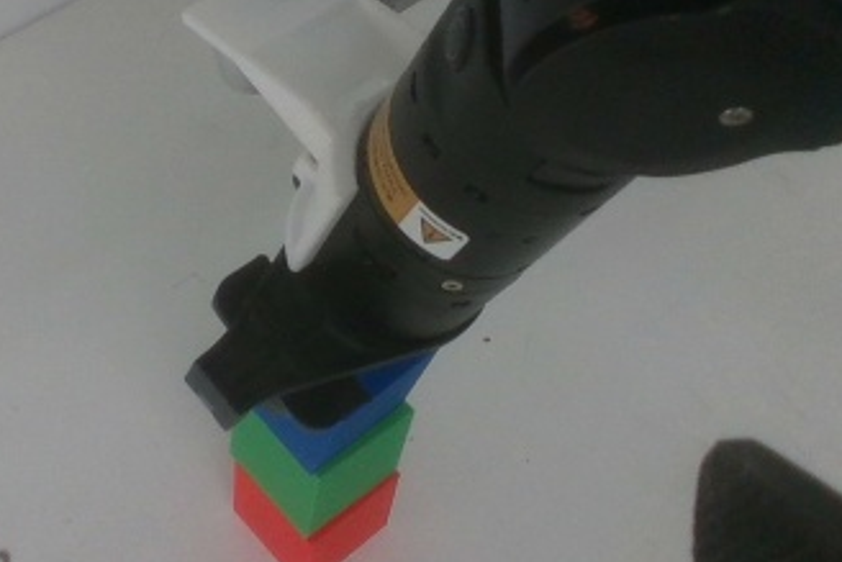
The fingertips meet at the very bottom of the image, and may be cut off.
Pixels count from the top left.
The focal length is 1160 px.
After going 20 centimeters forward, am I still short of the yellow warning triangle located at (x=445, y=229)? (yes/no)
no
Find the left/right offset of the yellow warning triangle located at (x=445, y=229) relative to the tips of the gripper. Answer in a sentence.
The left-right offset of the yellow warning triangle located at (x=445, y=229) with respect to the end effector is 2.7 centimeters right.
